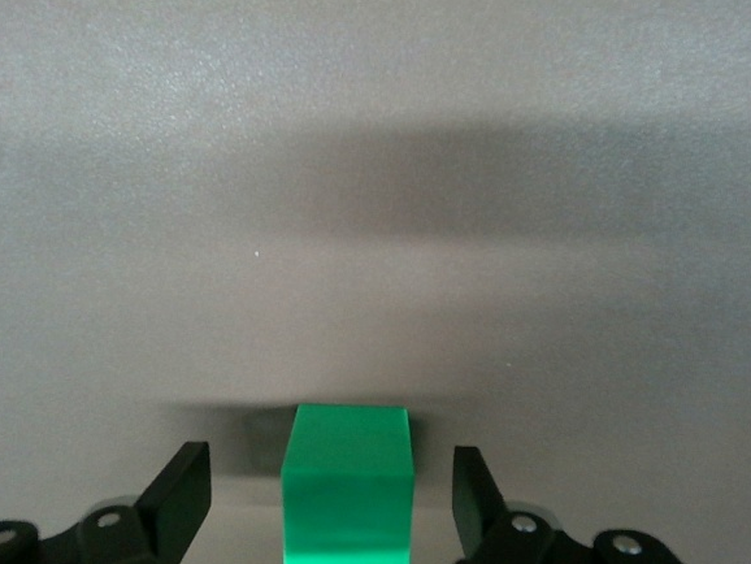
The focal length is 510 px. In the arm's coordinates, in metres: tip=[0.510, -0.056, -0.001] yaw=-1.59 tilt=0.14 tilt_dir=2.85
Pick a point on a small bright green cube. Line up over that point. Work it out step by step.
Small bright green cube: at (344, 507)
Going straight down, the gripper lands at: (331, 484)
Error right in the image ≈ 0.008 m
Error up in the image ≈ 0.015 m (as if seen from straight overhead; perspective puts the point's pixel below the landing spot)
Image right, in the arm's axes = (cos(yaw), sin(yaw)) = (cos(-1.59), sin(-1.59)) = (-0.019, -1.000)
Image up, in the arm's axes = (-sin(yaw), cos(yaw)) = (1.000, -0.019)
Move = error right * image right + error up * image up = 0.008 * (-0.019, -1.000) + 0.015 * (1.000, -0.019) = (0.015, -0.008) m
Goal = tip + move = (0.510, -0.056) + (0.015, -0.008) = (0.525, -0.064) m
Length of the move = sqrt(0.015^2 + (-0.008)^2) = 0.017 m
Lined up before the move (within 0.02 m)? 0.017 < 0.02, so yes
